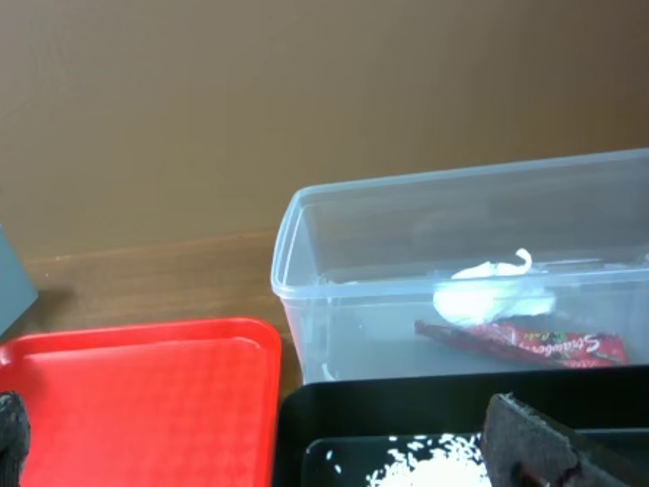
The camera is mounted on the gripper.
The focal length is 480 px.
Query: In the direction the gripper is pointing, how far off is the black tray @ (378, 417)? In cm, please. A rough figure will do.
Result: 16cm more.
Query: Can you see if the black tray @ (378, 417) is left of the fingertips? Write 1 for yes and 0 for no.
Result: 0
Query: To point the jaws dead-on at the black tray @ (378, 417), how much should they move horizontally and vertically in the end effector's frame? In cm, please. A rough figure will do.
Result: You'd move 8cm right and 16cm down.
